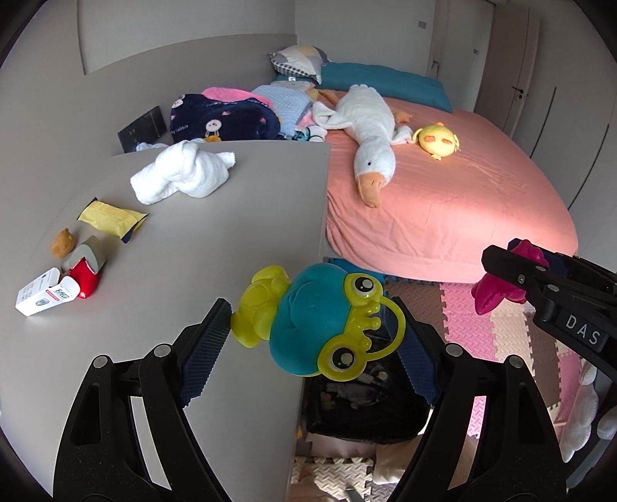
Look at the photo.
### Determine whether pixel x=207, y=423 is positioned at a distance of less than 0.08m from the camera. Answer yes or no.
No.

### depth of pixel x=411, y=404 relative to pixel x=268, y=379, how much more
Roughly is fine. Tell me briefly.
Pixel x=411, y=404 is farther from the camera than pixel x=268, y=379 by 0.45m.

### closer one? pixel x=169, y=123 / pixel x=496, y=360
Tell me briefly.
Of pixel x=169, y=123 and pixel x=496, y=360, nearest the camera position is pixel x=169, y=123.

### Is distance camera to pixel x=250, y=214 smaller than 0.35m? Answer yes or no.
Yes.

### If I'm looking through this camera, how far away is pixel x=214, y=216? Roughly is fine. Tell me briefly.
The z-distance from the camera to pixel x=214, y=216 is 0.24m.

